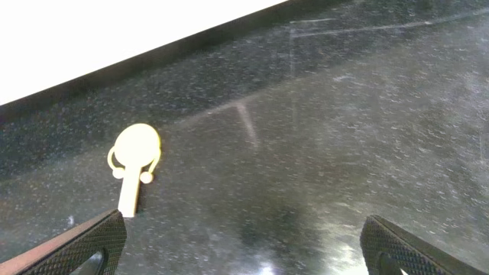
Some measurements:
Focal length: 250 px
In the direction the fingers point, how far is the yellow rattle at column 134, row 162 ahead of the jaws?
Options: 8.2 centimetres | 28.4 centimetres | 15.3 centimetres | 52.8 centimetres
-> 15.3 centimetres
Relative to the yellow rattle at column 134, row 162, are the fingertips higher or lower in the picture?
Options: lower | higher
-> lower
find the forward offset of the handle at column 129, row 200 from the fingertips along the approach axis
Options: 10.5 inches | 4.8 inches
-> 4.8 inches
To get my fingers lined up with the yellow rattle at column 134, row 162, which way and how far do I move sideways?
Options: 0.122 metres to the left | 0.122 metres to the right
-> 0.122 metres to the left
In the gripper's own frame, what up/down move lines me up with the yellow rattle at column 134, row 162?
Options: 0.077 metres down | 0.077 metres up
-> 0.077 metres down
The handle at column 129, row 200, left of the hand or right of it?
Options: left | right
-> left
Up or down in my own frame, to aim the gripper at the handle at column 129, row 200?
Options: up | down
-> down
